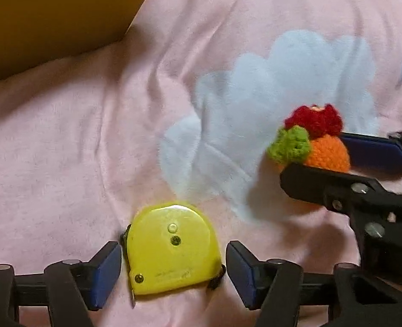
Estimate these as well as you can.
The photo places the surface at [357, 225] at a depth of 10.7cm.
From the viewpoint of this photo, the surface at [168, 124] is 19.2cm away.
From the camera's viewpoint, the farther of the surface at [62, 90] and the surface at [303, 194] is the surface at [62, 90].
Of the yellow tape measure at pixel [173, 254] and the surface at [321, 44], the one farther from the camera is the surface at [321, 44].
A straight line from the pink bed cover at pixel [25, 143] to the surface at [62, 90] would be 4.6cm long.
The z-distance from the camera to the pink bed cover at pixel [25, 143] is 15.8cm.
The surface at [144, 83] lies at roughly 20.3cm from the camera.
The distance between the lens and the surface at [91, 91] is 19.7cm.
